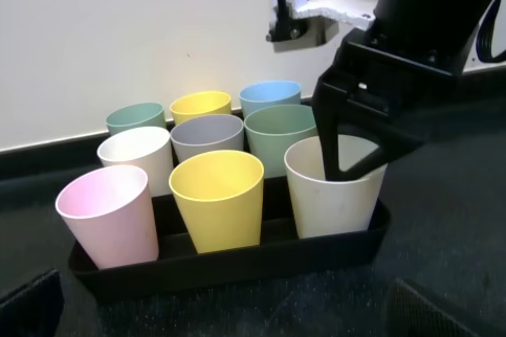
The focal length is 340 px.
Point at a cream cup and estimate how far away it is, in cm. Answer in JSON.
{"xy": [333, 199], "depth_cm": 25.2}
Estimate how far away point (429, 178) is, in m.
0.375
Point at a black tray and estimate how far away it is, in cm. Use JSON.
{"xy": [223, 265], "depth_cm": 27.6}
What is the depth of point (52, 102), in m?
0.500
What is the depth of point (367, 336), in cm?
23.4
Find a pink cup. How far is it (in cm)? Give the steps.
Location: (110, 214)
Edge pixels: (67, 224), (152, 210)
Apparent size = √((152 - 67)² + (224 - 210)²) = 86 px
Physical size ≈ 6.9 cm
Depth = focal length · physical size / apparent size = 340 · 6.9 / 86 = 27.3 cm
